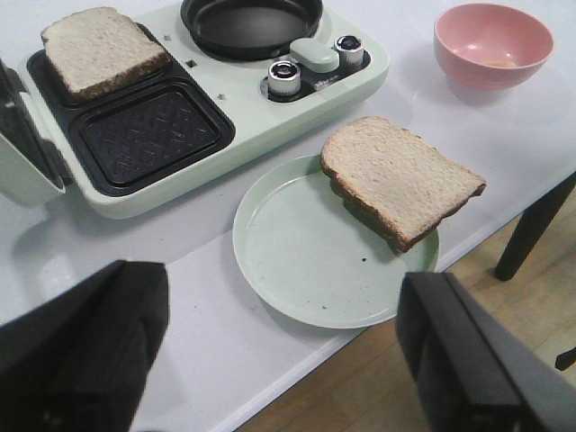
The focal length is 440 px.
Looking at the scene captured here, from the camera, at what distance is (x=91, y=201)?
37.5cm

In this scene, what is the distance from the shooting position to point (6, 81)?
0.414 metres

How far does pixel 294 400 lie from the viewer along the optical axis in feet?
3.409

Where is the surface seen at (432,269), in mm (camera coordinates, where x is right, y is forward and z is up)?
(123, 380, -63)

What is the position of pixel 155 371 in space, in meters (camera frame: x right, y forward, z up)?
(-0.104, 0.346, -0.137)

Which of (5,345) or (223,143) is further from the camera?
(223,143)

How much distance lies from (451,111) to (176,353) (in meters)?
0.398

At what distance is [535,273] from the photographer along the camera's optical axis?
1268mm

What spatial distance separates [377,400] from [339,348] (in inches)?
30.93

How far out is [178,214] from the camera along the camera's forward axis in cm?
43.3

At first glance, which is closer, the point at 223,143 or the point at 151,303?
the point at 151,303

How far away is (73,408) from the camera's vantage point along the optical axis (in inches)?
2.76

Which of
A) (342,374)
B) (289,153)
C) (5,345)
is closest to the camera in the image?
(5,345)

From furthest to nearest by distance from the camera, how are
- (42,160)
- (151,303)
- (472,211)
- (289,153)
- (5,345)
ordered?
(289,153) > (472,211) > (42,160) > (151,303) > (5,345)

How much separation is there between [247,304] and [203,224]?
94mm

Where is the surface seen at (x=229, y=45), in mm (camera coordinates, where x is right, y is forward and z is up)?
(-64, 473, 161)

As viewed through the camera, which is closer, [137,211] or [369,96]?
[137,211]

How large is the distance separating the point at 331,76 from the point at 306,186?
12.3cm

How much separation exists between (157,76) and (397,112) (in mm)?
275

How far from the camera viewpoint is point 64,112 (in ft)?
1.443

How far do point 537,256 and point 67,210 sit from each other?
1.287 metres

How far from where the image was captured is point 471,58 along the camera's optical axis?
1.849ft

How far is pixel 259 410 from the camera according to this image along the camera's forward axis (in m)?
0.331
